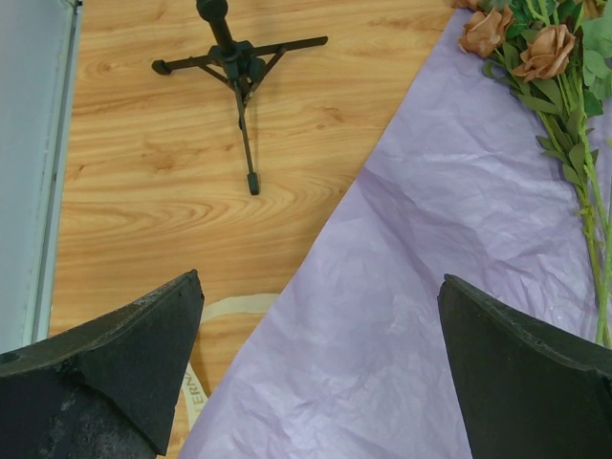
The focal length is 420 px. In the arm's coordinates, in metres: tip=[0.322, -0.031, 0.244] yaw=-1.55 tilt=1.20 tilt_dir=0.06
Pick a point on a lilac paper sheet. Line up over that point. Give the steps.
Lilac paper sheet: pixel (335, 391)
Going straight down, the gripper lands at: (340, 326)
Gap right in the image ≈ -0.004 m
Gap up in the image ≈ -0.047 m
Image right, in the arm's axes = (cos(yaw), sin(yaw)) = (cos(-1.55), sin(-1.55)) = (0.021, -1.000)
Image up, in the arm's axes = (-sin(yaw), cos(yaw)) = (1.000, 0.021)
Move = gap right * image right + gap up * image up = -0.004 * (0.021, -1.000) + (-0.047) * (1.000, 0.021) = (-0.047, 0.003) m
Goal = tip + move = (0.322, -0.031) + (-0.047, 0.003) = (0.275, -0.028) m
Length of the move = sqrt((-0.047)^2 + 0.003^2) = 0.047 m
Lined up before moving (within 0.02 m)? 0.047 >= 0.02, so no
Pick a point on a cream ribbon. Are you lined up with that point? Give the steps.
Cream ribbon: pixel (255, 303)
Going straight down, the gripper lands at: (340, 326)
Gap right in the image ≈ -0.080 m
Gap up in the image ≈ 0.026 m
Image right, in the arm's axes = (cos(yaw), sin(yaw)) = (cos(-1.55), sin(-1.55)) = (0.021, -1.000)
Image up, in the arm's axes = (-sin(yaw), cos(yaw)) = (1.000, 0.021)
Move = gap right * image right + gap up * image up = -0.080 * (0.021, -1.000) + 0.026 * (1.000, 0.021) = (0.024, 0.081) m
Goal = tip + move = (0.322, -0.031) + (0.024, 0.081) = (0.346, 0.050) m
Length of the move = sqrt(0.024^2 + 0.081^2) = 0.084 m
Lined up (within 0.02 m)? 0.084 >= 0.02, so no
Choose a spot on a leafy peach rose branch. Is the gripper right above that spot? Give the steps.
Leafy peach rose branch: pixel (577, 50)
Going straight down, the gripper lands at: (340, 326)
Gap right in the image ≈ 0.212 m
Gap up in the image ≈ 0.238 m
Image right, in the arm's axes = (cos(yaw), sin(yaw)) = (cos(-1.55), sin(-1.55)) = (0.021, -1.000)
Image up, in the arm's axes = (-sin(yaw), cos(yaw)) = (1.000, 0.021)
Move = gap right * image right + gap up * image up = 0.212 * (0.021, -1.000) + 0.238 * (1.000, 0.021) = (0.242, -0.207) m
Goal = tip + move = (0.322, -0.031) + (0.242, -0.207) = (0.564, -0.238) m
Length of the move = sqrt(0.242^2 + (-0.207)^2) = 0.318 m
Lined up (within 0.02 m)? 0.318 >= 0.02, so no
